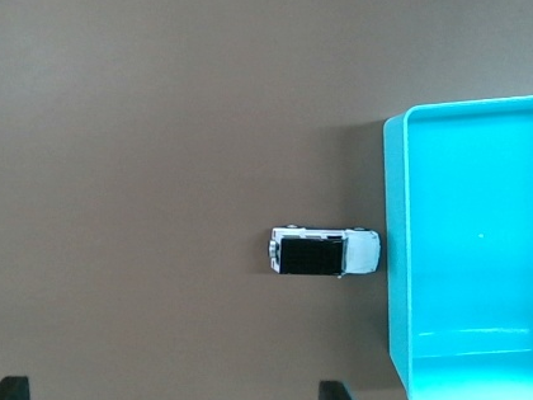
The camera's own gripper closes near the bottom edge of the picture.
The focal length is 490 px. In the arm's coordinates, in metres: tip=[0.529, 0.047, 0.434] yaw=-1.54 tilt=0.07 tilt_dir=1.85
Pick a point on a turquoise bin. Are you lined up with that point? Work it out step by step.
Turquoise bin: at (395, 272)
Going straight down, the gripper lands at: (221, 212)
Gap right in the image ≈ 0.194 m
Gap up in the image ≈ -0.064 m
Image right, in the arm's axes = (cos(yaw), sin(yaw)) = (cos(-1.54), sin(-1.54)) = (0.031, -1.000)
Image up, in the arm's axes = (-sin(yaw), cos(yaw)) = (1.000, 0.031)
Move = gap right × image right + gap up × image up = 0.194 × (0.031, -1.000) + (-0.064) × (1.000, 0.031) = (-0.058, -0.196) m
Target = tip + move = (0.529, 0.047) + (-0.058, -0.196) = (0.471, -0.149) m
Distance to move = √((-0.058)² + (-0.196)²) = 0.204 m
Lined up (within 0.02 m)? 0.204 ≥ 0.02, so no
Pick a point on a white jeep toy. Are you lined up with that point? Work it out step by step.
White jeep toy: at (325, 253)
Going straight down, the gripper lands at: (221, 212)
Gap right in the image ≈ 0.118 m
Gap up in the image ≈ -0.043 m
Image right, in the arm's axes = (cos(yaw), sin(yaw)) = (cos(-1.54), sin(-1.54)) = (0.031, -1.000)
Image up, in the arm's axes = (-sin(yaw), cos(yaw)) = (1.000, 0.031)
Move = gap right × image right + gap up × image up = 0.118 × (0.031, -1.000) + (-0.043) × (1.000, 0.031) = (-0.039, -0.119) m
Target = tip + move = (0.529, 0.047) + (-0.039, -0.119) = (0.490, -0.072) m
Distance to move = √((-0.039)² + (-0.119)²) = 0.125 m
Lined up (within 0.02 m)? 0.125 ≥ 0.02, so no
